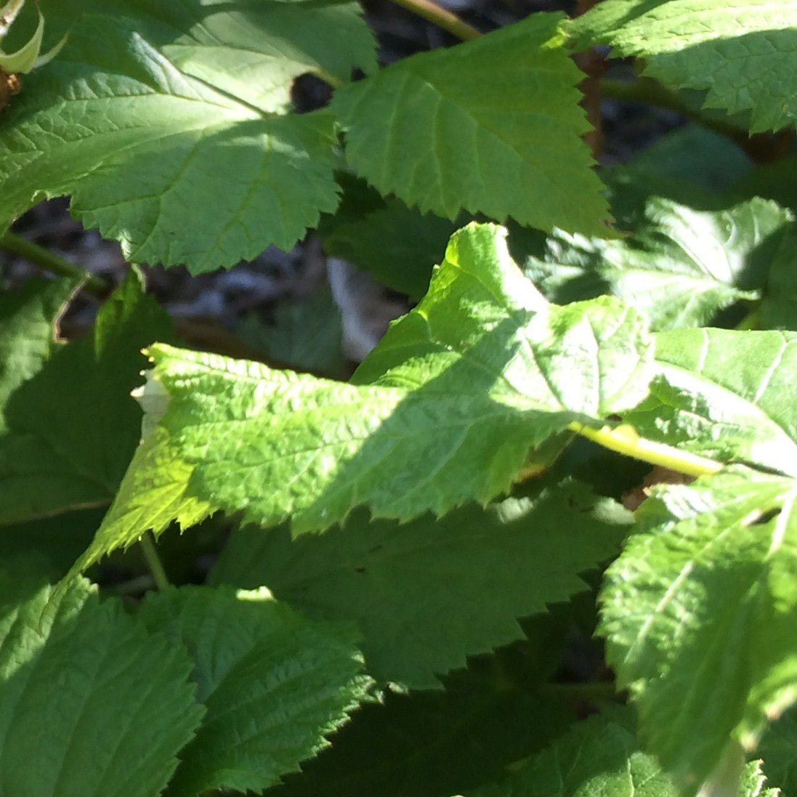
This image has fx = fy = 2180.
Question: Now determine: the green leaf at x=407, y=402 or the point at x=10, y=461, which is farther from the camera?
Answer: the point at x=10, y=461

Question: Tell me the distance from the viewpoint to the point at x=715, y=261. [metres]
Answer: approx. 0.289 metres

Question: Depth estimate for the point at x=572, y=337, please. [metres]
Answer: approx. 0.215 metres

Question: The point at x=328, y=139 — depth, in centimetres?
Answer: approx. 27.3 centimetres

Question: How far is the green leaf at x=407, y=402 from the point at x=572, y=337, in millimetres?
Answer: approx. 18 millimetres

